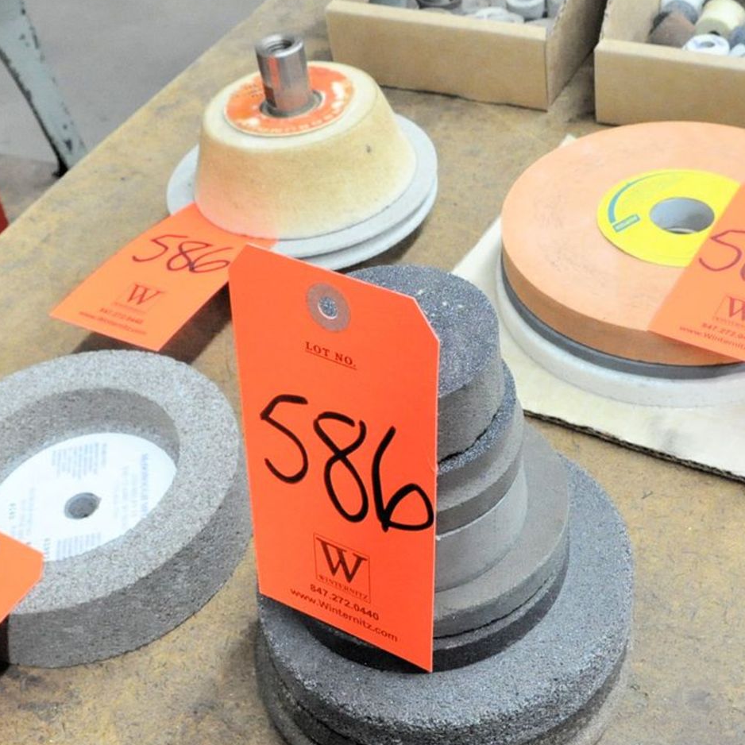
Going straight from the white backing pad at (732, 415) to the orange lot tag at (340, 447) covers 325 mm.
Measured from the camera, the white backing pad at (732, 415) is 753 mm away.
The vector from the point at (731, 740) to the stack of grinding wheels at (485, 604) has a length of 146 mm.
